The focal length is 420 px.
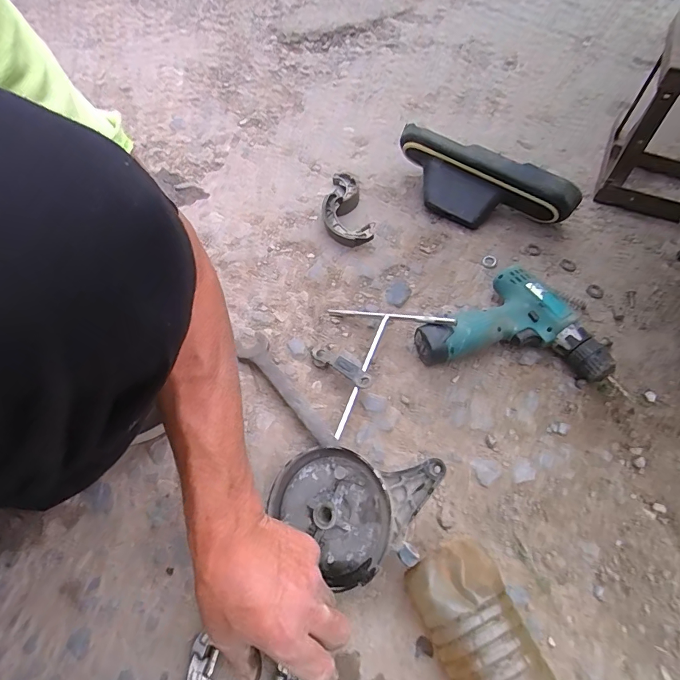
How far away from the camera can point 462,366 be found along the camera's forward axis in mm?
564

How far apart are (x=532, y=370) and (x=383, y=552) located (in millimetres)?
317

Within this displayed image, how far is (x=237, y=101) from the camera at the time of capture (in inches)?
37.84

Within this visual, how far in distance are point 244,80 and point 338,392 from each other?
89.1 cm

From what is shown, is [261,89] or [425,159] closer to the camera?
[425,159]

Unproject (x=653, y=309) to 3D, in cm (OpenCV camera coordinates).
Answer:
(46.6, -4.5, 62.5)

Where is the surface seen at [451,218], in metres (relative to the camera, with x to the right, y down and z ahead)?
(0.189, -0.207, 0.715)

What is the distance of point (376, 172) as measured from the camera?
2.597 ft

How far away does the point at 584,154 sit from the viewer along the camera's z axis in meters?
0.89

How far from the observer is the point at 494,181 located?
69.5 cm

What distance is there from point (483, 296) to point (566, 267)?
0.16 metres

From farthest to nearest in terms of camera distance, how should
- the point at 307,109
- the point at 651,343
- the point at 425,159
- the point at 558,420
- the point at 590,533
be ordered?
1. the point at 307,109
2. the point at 425,159
3. the point at 651,343
4. the point at 558,420
5. the point at 590,533

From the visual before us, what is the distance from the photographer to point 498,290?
1.949 feet

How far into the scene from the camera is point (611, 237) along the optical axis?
0.72 meters

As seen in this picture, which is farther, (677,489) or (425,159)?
(425,159)

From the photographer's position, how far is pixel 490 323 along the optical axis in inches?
21.06

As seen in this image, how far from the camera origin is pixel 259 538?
0.32m

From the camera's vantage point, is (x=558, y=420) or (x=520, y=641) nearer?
(x=520, y=641)

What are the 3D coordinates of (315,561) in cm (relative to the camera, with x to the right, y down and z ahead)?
(-2.0, 17.9, 34.0)

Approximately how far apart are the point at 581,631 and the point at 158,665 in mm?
384

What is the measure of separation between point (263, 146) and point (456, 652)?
850 mm

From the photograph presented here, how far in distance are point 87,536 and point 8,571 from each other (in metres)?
0.07

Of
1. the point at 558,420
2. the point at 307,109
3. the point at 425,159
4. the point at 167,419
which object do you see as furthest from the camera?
the point at 307,109
